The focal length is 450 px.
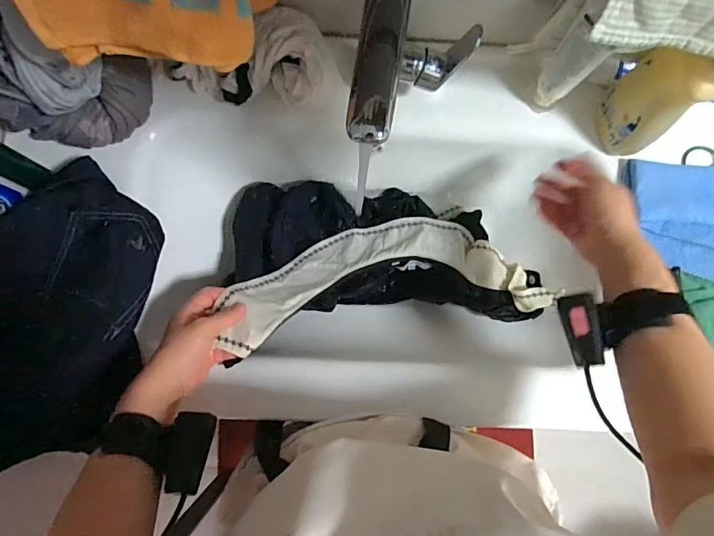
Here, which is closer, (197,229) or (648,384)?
(648,384)

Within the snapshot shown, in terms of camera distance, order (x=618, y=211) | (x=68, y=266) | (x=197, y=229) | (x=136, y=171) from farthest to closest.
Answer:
(x=197, y=229) > (x=136, y=171) > (x=68, y=266) > (x=618, y=211)

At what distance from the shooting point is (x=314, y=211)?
2.105ft

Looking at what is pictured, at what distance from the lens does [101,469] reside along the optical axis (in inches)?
14.70

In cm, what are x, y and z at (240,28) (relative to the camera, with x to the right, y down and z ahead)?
(-8.8, -18.1, 34.5)

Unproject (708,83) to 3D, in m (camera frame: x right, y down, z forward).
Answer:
(0.326, -0.171, 0.419)

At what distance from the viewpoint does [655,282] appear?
39.9 centimetres

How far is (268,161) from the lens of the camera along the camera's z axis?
65.7 centimetres

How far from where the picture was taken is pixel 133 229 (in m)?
0.518

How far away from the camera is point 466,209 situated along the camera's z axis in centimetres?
65.9

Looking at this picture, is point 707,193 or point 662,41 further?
point 707,193

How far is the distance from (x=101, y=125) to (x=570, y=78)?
1.732ft

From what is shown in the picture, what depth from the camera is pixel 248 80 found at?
525mm

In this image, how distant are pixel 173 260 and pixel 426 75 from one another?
38.9 centimetres

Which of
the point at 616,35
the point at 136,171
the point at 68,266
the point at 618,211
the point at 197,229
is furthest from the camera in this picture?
the point at 197,229

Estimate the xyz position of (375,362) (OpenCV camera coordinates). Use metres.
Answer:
(0.025, 0.129, 0.618)

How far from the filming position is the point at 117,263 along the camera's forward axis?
1.673 feet

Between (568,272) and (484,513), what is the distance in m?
0.395

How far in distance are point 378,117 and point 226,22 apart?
0.439 ft

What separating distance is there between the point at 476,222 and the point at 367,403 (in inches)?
11.62

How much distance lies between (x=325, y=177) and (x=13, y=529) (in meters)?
0.582

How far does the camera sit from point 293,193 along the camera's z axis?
636mm

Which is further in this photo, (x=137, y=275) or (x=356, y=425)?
(x=137, y=275)
